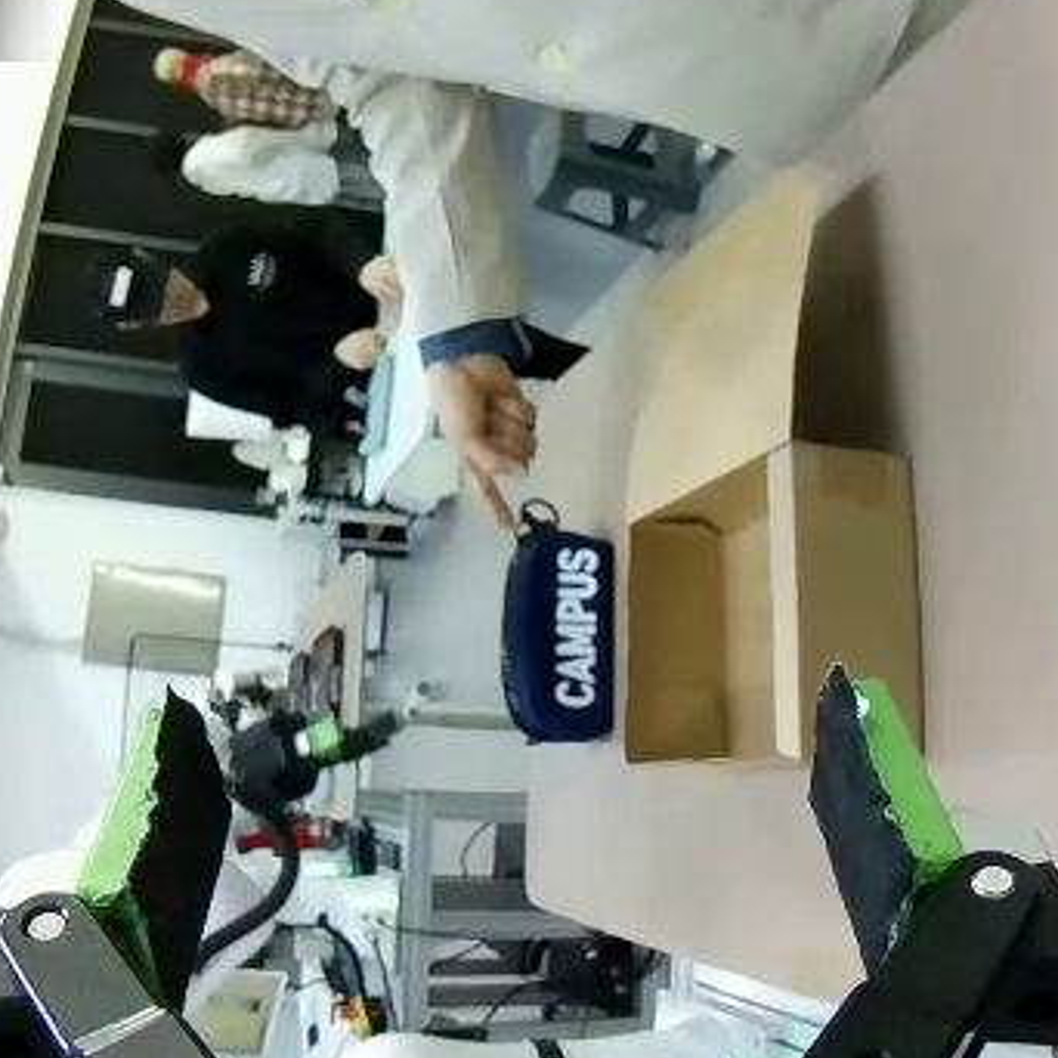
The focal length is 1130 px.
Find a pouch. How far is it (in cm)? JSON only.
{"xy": [561, 638], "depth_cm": 105.5}
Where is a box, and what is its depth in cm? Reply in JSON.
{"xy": [781, 598], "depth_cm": 61.5}
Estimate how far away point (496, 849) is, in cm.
296.1
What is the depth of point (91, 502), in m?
6.00
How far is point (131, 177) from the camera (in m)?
6.53
